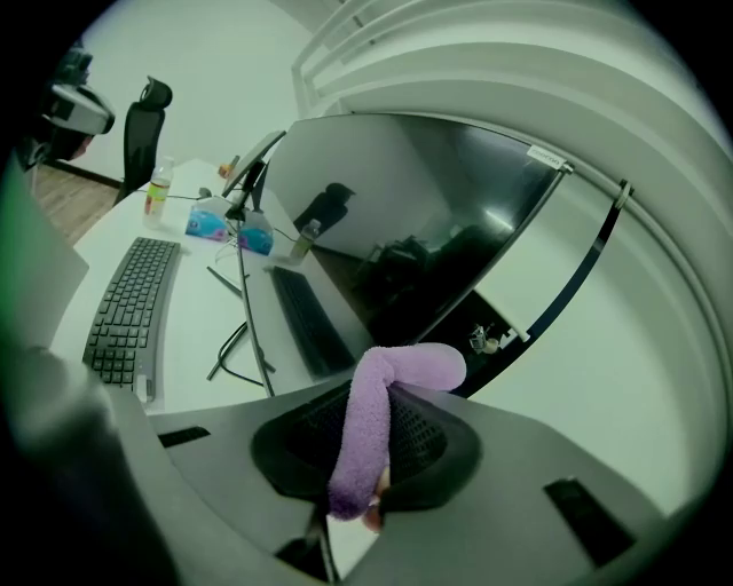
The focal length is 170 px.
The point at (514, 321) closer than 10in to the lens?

No.

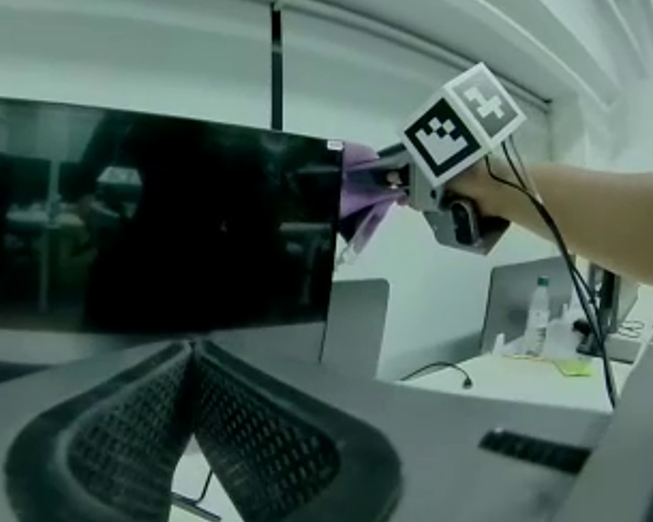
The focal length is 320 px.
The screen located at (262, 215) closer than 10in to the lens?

No.

